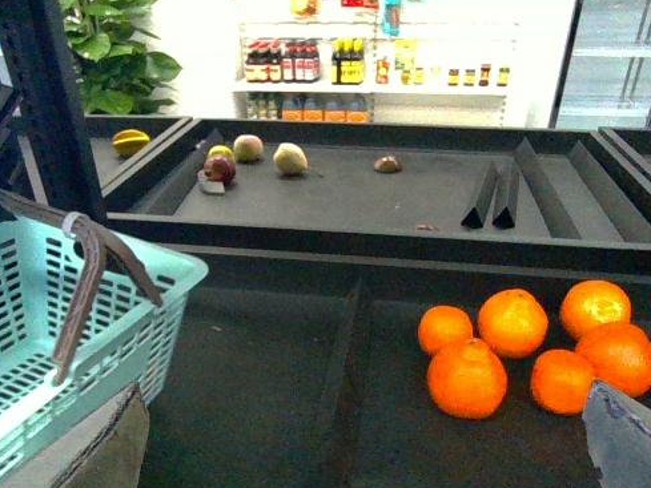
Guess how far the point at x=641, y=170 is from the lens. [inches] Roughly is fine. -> 46 inches.
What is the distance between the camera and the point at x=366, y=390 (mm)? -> 693 millimeters.
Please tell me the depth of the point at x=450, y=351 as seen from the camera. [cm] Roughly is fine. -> 65 centimeters.
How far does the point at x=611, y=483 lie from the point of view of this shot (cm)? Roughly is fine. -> 9 centimeters.
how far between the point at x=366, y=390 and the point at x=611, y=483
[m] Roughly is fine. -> 0.62 meters.
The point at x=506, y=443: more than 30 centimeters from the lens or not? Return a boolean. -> True
